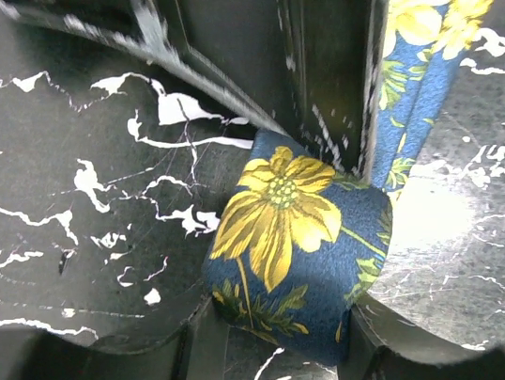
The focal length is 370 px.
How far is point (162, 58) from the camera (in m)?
0.101
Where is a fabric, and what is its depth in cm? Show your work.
Position in the image: (294, 254)
Edge pixels: (262, 337), (334, 168)
Apparent span = sqrt((334 - 262)^2 + (337 - 168)^2) = 184 px
True span ≈ 5.1 cm
Depth = focal length * true span / apparent span = 370 * 5.1 / 184 = 10.3 cm
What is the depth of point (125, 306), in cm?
15.4
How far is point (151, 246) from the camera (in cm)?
15.5
